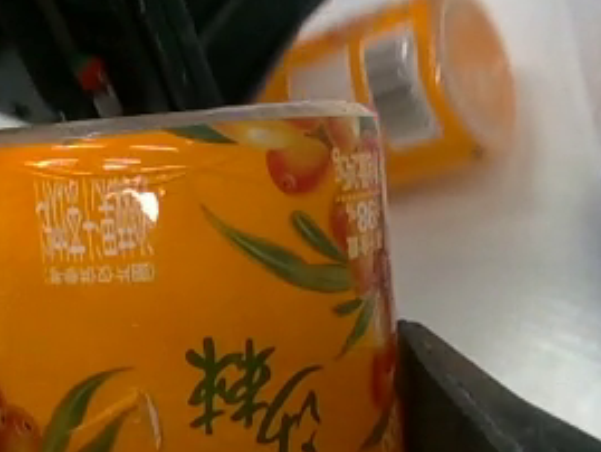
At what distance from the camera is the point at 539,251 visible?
1.042 feet

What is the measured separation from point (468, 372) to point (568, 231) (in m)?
0.21

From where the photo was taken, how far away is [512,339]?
31.1 cm

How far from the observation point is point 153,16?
0.19 metres

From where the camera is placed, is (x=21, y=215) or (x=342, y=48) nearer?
(x=21, y=215)

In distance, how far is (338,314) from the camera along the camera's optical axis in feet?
0.35

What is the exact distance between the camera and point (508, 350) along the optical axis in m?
0.31

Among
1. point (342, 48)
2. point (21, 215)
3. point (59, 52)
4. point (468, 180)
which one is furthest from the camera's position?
point (468, 180)

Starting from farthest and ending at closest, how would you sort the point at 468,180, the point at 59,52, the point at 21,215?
the point at 468,180
the point at 59,52
the point at 21,215

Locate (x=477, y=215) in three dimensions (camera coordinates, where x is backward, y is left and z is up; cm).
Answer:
(-33.1, -6.4, 0.4)

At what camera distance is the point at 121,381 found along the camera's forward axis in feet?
0.32

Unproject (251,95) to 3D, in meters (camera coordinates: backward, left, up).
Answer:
(-0.225, 0.013, 0.033)

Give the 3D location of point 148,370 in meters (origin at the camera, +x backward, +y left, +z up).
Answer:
(-0.098, 0.017, -0.016)

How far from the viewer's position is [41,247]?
99 millimetres

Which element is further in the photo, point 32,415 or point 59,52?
point 59,52

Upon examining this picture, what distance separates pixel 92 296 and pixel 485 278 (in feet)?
0.80

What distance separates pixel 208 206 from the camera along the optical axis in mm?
97

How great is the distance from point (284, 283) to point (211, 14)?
0.13 meters

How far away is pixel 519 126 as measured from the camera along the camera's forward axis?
336 millimetres

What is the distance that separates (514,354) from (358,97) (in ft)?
0.34

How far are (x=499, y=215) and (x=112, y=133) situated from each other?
247mm

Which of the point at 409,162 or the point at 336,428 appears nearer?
the point at 336,428
